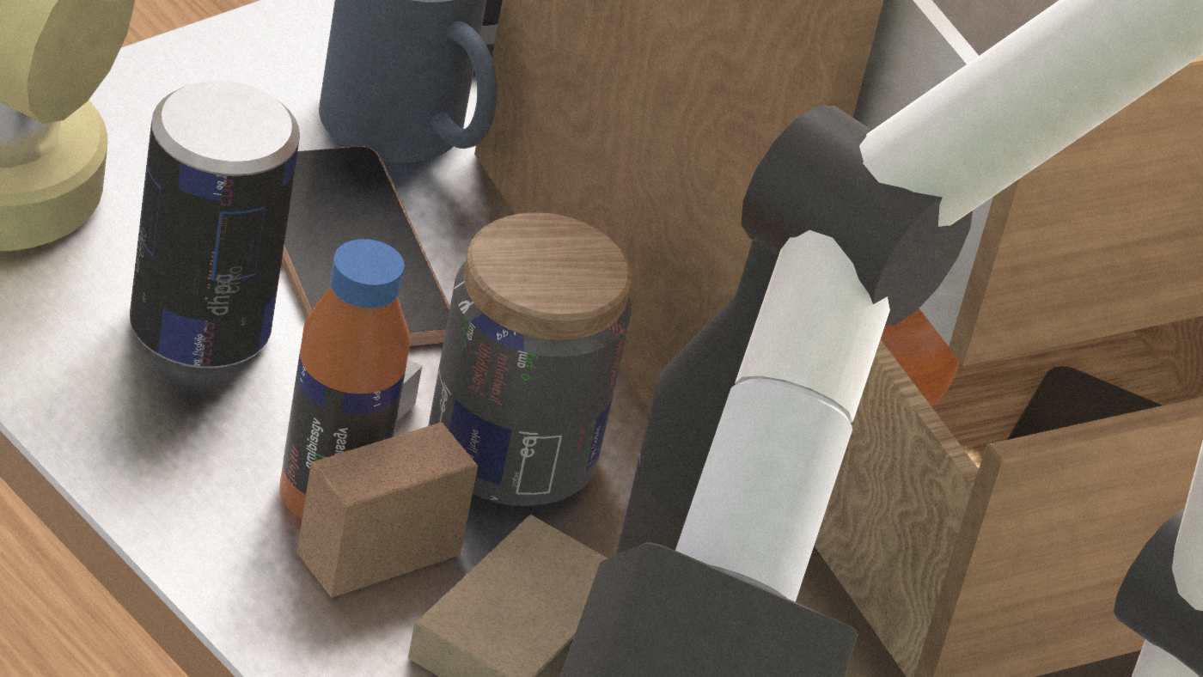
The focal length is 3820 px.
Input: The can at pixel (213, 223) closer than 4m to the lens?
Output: yes
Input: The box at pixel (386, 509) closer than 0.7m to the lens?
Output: no
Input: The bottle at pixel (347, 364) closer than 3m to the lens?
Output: yes
